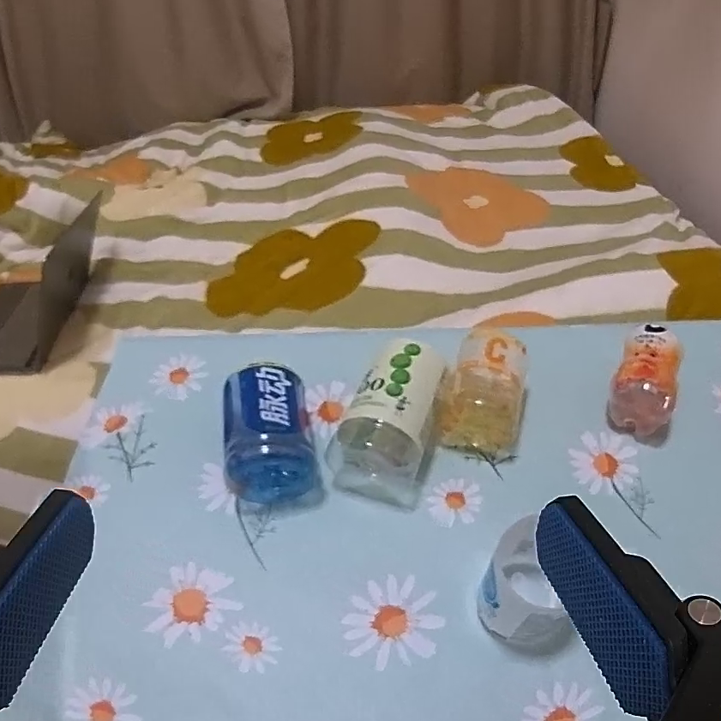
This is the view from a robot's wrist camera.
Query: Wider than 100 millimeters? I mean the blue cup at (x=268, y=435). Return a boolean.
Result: false
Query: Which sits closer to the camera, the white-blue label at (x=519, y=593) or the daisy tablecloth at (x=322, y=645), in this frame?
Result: the white-blue label
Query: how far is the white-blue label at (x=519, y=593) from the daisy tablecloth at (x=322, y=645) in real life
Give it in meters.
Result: 0.13 meters
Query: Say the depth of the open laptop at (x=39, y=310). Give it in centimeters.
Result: 71 centimeters
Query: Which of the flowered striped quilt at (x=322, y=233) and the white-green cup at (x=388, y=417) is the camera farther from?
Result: the flowered striped quilt
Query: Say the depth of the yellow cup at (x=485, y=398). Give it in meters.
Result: 0.36 meters
